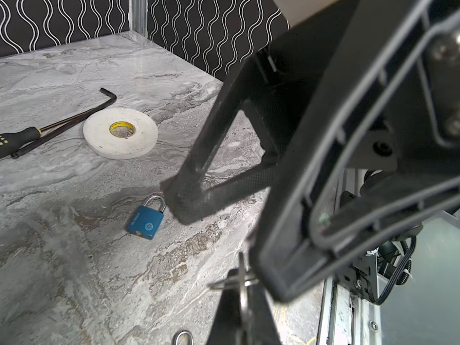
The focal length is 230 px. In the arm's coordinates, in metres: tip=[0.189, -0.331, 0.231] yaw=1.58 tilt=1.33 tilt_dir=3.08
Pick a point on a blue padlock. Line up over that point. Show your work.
Blue padlock: at (145, 220)
Where the gripper would land: (244, 284)
Error right in the image ~ -0.080 m
Error up in the image ~ 0.143 m
Image right, in the arm's axes = (cos(yaw), sin(yaw)) = (cos(1.58), sin(1.58)) = (-0.009, 1.000)
Image up, in the arm's axes = (-sin(yaw), cos(yaw)) = (-1.000, -0.009)
Move = error right * image right + error up * image up = -0.080 * (-0.009, 1.000) + 0.143 * (-1.000, -0.009) = (-0.142, -0.081) m
Target = tip + move = (0.189, -0.331) + (-0.142, -0.081) = (0.047, -0.412) m
Length of the move = sqrt((-0.142)**2 + (-0.081)**2) = 0.163 m
Lined up before the move (within 0.02 m)? 0.163 >= 0.02, so no
